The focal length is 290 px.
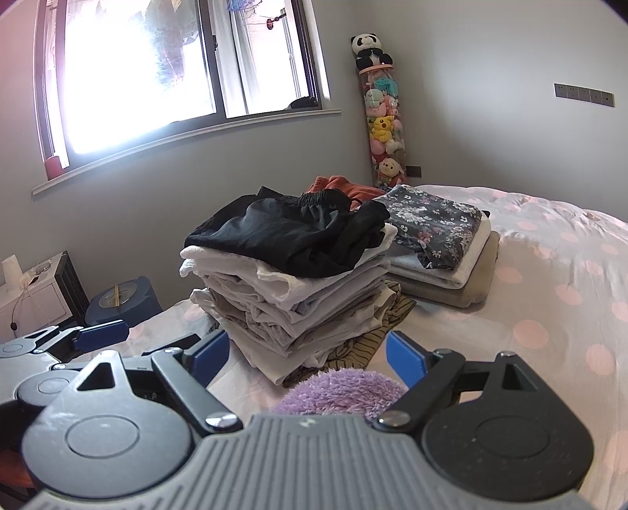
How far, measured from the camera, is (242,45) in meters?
2.35

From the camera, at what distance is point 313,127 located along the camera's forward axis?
70.38 inches

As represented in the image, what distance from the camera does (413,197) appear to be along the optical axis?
2.187 feet

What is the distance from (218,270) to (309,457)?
42.7 centimetres

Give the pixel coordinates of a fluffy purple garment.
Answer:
(342, 391)

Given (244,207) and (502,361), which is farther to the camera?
(244,207)

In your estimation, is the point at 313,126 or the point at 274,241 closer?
the point at 274,241

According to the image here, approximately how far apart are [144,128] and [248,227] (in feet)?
4.12

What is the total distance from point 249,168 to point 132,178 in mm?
651

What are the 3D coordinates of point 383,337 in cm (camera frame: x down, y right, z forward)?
(12.3, 12.2, 47.1)

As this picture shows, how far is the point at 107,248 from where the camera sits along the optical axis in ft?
3.69

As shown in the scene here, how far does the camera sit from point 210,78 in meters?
1.34

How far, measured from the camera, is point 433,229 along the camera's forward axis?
0.53m

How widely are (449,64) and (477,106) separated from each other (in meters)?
0.36

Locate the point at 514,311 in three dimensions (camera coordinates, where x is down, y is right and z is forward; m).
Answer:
(0.090, 0.389, 0.455)

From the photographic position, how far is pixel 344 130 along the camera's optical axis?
1.97m

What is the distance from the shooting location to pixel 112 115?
1087 mm

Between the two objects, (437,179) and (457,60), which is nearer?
(457,60)
